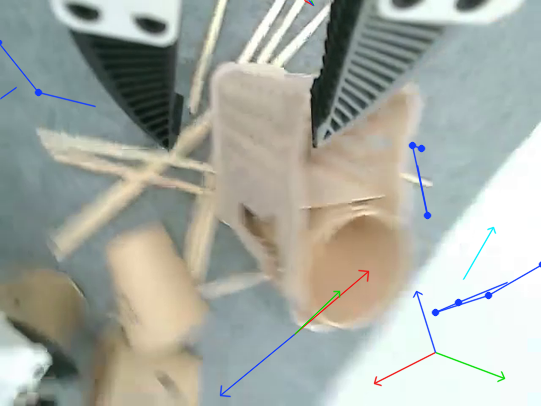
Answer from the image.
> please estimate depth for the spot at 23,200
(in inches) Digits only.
12.1
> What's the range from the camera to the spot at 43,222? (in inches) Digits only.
12.5
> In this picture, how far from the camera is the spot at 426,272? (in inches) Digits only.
19.4
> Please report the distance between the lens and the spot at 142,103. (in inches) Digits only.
4.0
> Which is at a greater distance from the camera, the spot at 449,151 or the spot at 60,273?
spot at 449,151
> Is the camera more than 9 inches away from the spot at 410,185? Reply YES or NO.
YES
